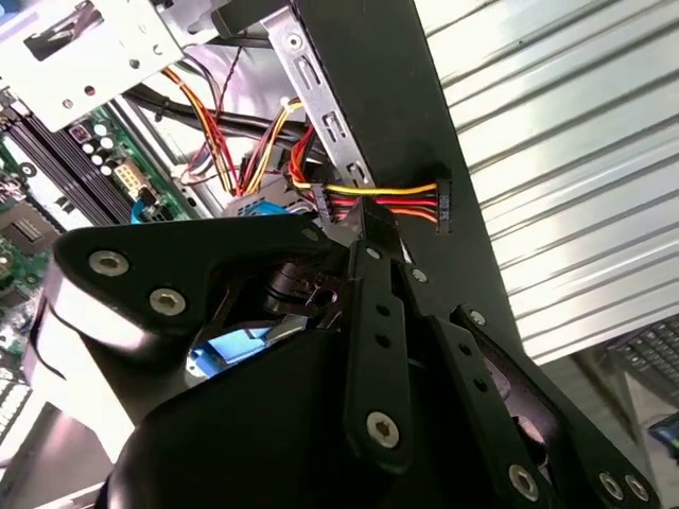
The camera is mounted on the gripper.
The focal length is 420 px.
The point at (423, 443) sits 7 centimeters from the camera.
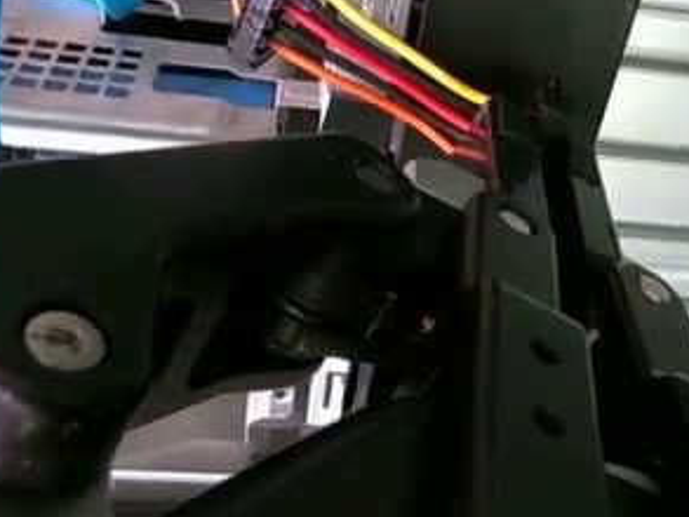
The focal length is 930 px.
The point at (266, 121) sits 22 centimeters from the camera.
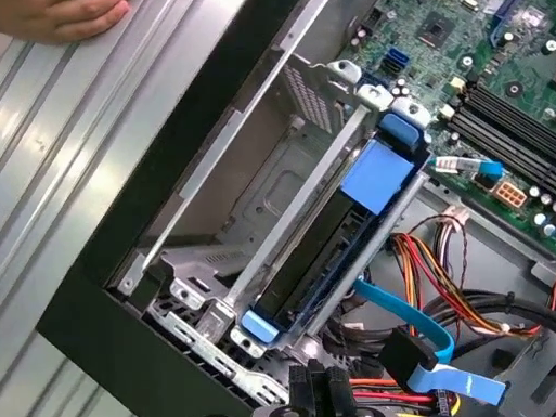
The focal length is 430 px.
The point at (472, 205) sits 32 centimeters from the camera.
